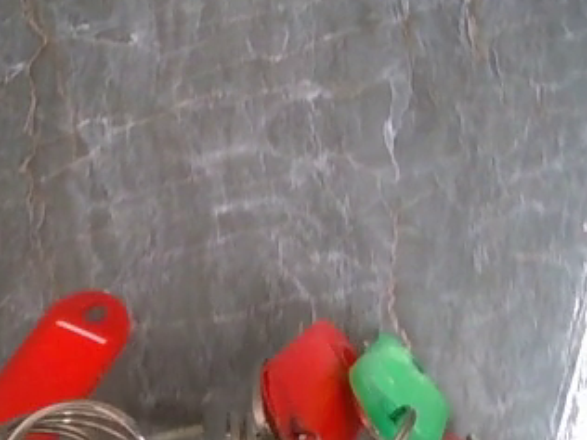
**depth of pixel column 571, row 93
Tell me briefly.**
Maybe 0.180 m.

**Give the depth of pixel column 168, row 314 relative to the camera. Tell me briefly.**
0.180 m.

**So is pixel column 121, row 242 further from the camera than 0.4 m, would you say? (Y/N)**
N.

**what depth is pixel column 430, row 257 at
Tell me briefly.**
About 0.179 m from the camera.

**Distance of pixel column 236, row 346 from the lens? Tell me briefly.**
Somewhere near 0.179 m.

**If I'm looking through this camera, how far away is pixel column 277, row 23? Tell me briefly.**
0.183 m from the camera.

